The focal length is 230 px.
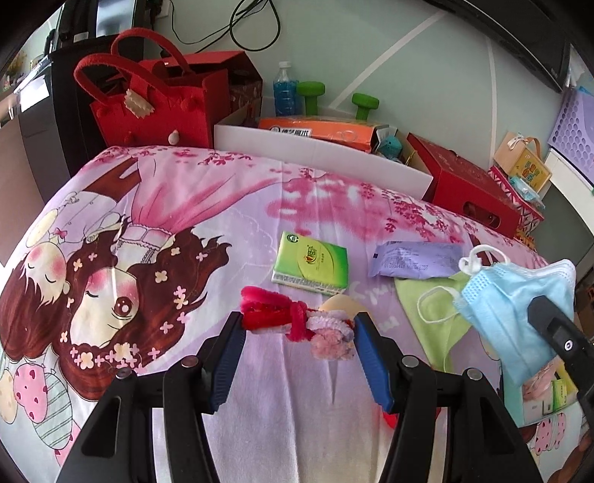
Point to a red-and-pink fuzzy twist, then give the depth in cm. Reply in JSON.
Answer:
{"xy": [298, 324], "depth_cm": 10.5}

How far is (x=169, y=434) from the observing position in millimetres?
38

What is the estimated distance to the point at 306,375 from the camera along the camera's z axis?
14.7cm

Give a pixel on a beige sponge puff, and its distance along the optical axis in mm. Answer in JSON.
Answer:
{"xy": [338, 300], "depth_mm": 180}

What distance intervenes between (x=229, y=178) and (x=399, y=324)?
0.270m

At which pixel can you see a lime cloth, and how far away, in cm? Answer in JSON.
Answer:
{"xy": [434, 311], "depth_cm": 17.8}

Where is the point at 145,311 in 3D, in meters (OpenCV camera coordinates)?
(-0.125, 0.055, 0.156)

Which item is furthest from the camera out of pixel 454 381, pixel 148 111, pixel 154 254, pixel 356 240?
pixel 148 111

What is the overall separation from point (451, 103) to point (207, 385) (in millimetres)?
793

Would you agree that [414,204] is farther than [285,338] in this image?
Yes

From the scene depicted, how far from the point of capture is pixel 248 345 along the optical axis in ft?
0.510

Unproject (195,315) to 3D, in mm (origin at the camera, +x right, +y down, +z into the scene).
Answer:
(-80, 57, 163)

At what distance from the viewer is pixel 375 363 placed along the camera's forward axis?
0.077m

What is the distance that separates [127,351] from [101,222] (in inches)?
6.35

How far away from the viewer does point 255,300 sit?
0.357 feet

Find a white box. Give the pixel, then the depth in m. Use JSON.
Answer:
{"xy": [317, 156], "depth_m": 0.374}

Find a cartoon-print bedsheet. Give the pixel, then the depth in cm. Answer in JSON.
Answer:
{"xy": [154, 209], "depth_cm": 23.7}

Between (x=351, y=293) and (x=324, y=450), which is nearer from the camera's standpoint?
(x=324, y=450)

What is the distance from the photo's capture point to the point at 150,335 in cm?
14.4

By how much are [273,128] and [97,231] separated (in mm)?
356

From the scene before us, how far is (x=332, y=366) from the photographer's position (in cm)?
15.5

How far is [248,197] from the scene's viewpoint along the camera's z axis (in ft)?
0.913

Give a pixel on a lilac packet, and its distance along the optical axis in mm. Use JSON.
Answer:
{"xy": [412, 260], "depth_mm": 201}
